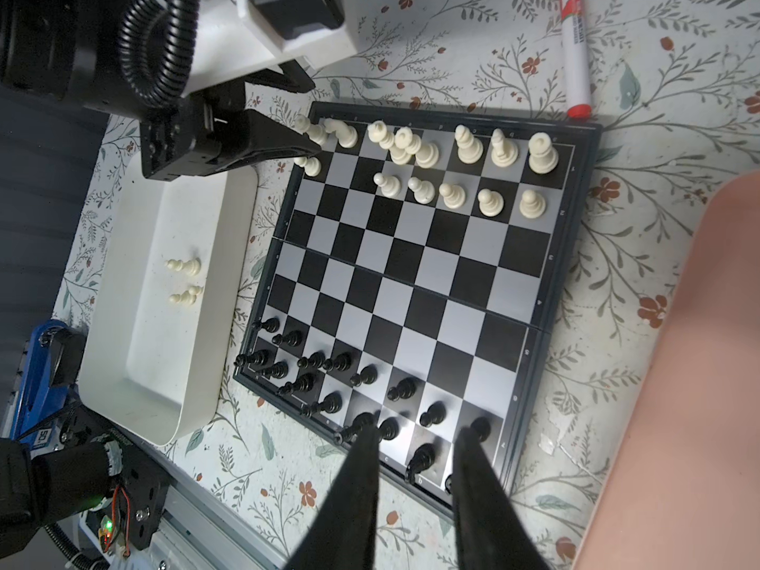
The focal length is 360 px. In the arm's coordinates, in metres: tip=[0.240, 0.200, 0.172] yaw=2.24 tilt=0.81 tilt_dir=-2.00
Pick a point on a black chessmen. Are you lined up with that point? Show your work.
Black chessmen: at (432, 416)
Going straight down, the gripper lands at: (514, 383)
Offset right in the image ≈ -0.049 m
Offset up in the image ≈ -0.019 m
Image right, in the arm's axes = (cos(yaw), sin(yaw)) = (cos(2.24), sin(2.24)) = (-0.620, 0.784)
Image up, in the arm's axes = (-sin(yaw), cos(yaw)) = (-0.784, -0.620)
Move = offset right × image right + offset up × image up = -0.049 × (-0.620, 0.784) + (-0.019) × (-0.784, -0.620) = (0.045, -0.027) m
Goal = tip + move = (0.240, 0.200) + (0.045, -0.027) = (0.285, 0.173) m
Length of the move = √(0.045² + (-0.027)²) = 0.052 m
Lined up (within 0.02 m)? 0.052 ≥ 0.02, so no
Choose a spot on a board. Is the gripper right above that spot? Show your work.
Board: at (426, 288)
Going straight down, the gripper lands at: (514, 383)
Offset right in the image ≈ -0.058 m
Offset up in the image ≈ 0.059 m
Image right, in the arm's axes = (cos(yaw), sin(yaw)) = (cos(2.24), sin(2.24)) = (-0.620, 0.784)
Image up, in the arm's axes = (-sin(yaw), cos(yaw)) = (-0.784, -0.620)
Move = offset right × image right + offset up × image up = -0.058 × (-0.620, 0.784) + 0.059 × (-0.784, -0.620) = (-0.010, -0.082) m
Goal = tip + move = (0.240, 0.200) + (-0.010, -0.082) = (0.230, 0.118) m
Length of the move = √((-0.010)² + (-0.082)²) = 0.083 m
Lined up (within 0.02 m)? 0.083 ≥ 0.02, so no
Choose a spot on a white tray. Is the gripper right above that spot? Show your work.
White tray: at (150, 375)
Going straight down, the gripper lands at: (514, 383)
Offset right in the image ≈ -0.411 m
Offset up in the image ≈ -0.012 m, ignoring height (the point only appears above the landing spot because of the viewpoint)
Image right, in the arm's axes = (cos(yaw), sin(yaw)) = (cos(2.24), sin(2.24)) = (-0.620, 0.784)
Image up, in the arm's axes = (-sin(yaw), cos(yaw)) = (-0.784, -0.620)
Move = offset right × image right + offset up × image up = -0.411 × (-0.620, 0.784) + (-0.012) × (-0.784, -0.620) = (0.264, -0.315) m
Goal = tip + move = (0.240, 0.200) + (0.264, -0.315) = (0.504, -0.115) m
Length of the move = √(0.264² + (-0.315)²) = 0.411 m
Lined up (within 0.02 m)? 0.411 ≥ 0.02, so no
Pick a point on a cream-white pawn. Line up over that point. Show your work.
Cream-white pawn: at (542, 150)
Going straight down, the gripper lands at: (514, 383)
Offset right in the image ≈ 0.030 m
Offset up in the image ≈ 0.125 m
Image right, in the arm's axes = (cos(yaw), sin(yaw)) = (cos(2.24), sin(2.24)) = (-0.620, 0.784)
Image up, in the arm's axes = (-sin(yaw), cos(yaw)) = (-0.784, -0.620)
Move = offset right × image right + offset up × image up = 0.030 × (-0.620, 0.784) + 0.125 × (-0.784, -0.620) = (-0.117, -0.054) m
Goal = tip + move = (0.240, 0.200) + (-0.117, -0.054) = (0.123, 0.146) m
Length of the move = √((-0.117)² + (-0.054)²) = 0.129 m
Lined up already (within 0.02 m)? 0.129 ≥ 0.02, so no
